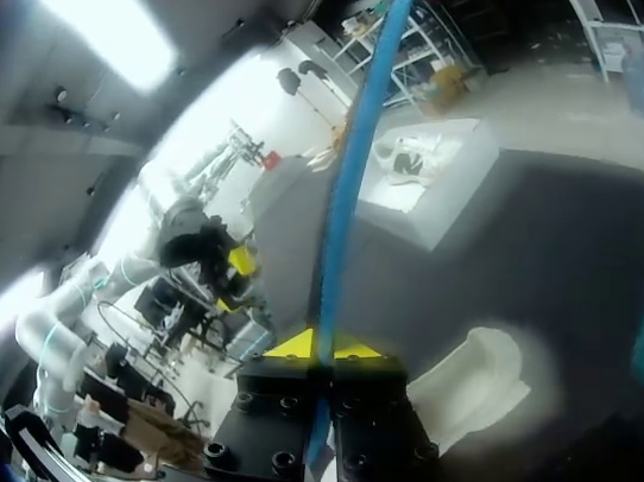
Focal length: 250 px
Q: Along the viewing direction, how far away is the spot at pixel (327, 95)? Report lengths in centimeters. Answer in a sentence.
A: The spot at pixel (327, 95) appears at a camera distance of 426.4 centimeters.
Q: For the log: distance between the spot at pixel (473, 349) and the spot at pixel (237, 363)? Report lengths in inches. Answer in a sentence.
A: The actual distance between the spot at pixel (473, 349) and the spot at pixel (237, 363) is close to 96.2 inches.
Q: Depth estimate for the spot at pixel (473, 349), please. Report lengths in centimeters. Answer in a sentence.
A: The spot at pixel (473, 349) appears at a camera distance of 18.9 centimeters.
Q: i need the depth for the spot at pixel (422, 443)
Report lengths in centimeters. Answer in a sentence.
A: In this image, the depth of the spot at pixel (422, 443) is roughly 4.9 centimeters.
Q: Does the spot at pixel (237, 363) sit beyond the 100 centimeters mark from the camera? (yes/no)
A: yes
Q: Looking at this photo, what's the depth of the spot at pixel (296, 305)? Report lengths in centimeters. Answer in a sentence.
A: The spot at pixel (296, 305) has a depth from the camera of 64.9 centimeters.
